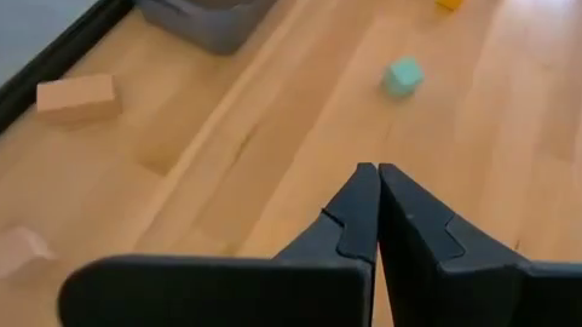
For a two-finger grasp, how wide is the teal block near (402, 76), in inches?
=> 1.9 inches
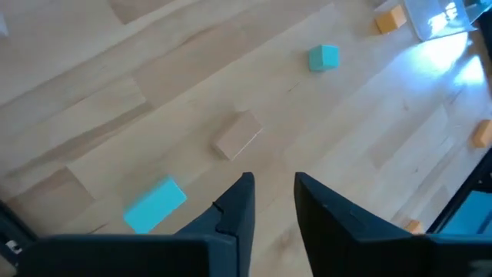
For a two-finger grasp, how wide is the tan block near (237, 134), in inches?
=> 1.5 inches
